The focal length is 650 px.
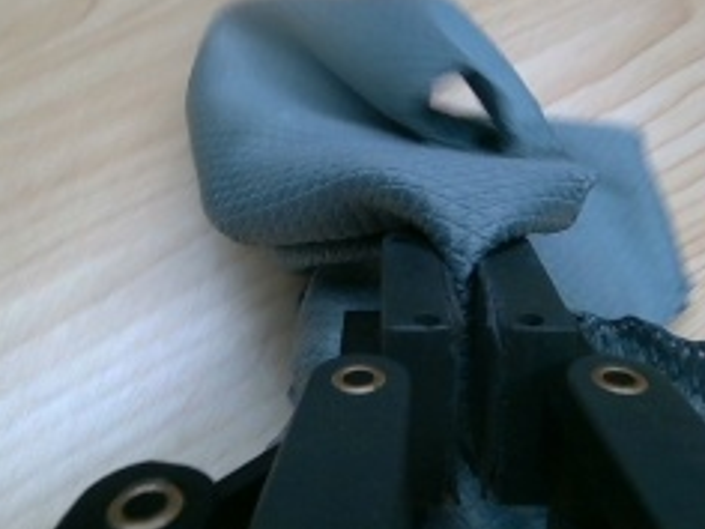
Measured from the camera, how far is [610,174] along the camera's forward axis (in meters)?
0.184

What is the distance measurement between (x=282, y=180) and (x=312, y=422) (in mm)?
62

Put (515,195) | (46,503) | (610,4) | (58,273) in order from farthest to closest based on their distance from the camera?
(610,4)
(58,273)
(46,503)
(515,195)

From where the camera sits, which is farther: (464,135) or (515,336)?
(464,135)

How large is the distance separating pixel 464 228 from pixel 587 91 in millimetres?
127

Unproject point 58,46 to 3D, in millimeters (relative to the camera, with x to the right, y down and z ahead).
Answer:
(-90, -67, 200)

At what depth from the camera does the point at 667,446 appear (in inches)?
2.40

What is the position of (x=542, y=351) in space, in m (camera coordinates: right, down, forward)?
(0.023, 0.011, 0.079)

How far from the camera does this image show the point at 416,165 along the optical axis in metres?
0.110

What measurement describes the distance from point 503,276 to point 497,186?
2.4 centimetres

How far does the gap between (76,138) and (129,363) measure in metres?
0.070

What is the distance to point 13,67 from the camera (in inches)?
7.71

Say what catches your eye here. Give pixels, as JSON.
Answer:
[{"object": "fabric", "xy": [380, 135]}]

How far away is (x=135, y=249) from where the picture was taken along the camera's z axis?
170mm

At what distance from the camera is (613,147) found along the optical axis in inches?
7.36

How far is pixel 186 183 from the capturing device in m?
0.179

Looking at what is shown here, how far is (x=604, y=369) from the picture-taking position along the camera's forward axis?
0.243ft

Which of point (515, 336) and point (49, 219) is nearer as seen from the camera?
point (515, 336)
